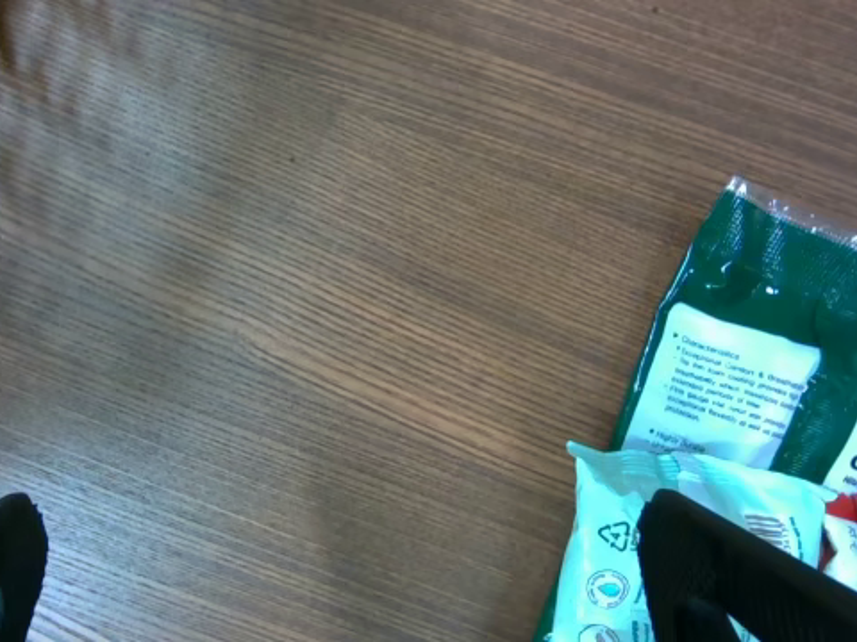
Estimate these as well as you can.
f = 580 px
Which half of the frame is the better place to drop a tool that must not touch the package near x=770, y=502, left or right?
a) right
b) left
b)
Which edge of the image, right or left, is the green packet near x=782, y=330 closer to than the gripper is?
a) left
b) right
b)
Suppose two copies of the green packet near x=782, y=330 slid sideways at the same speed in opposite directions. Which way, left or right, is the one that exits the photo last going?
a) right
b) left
b)
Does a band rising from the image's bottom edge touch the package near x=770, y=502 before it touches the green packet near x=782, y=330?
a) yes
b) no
a)
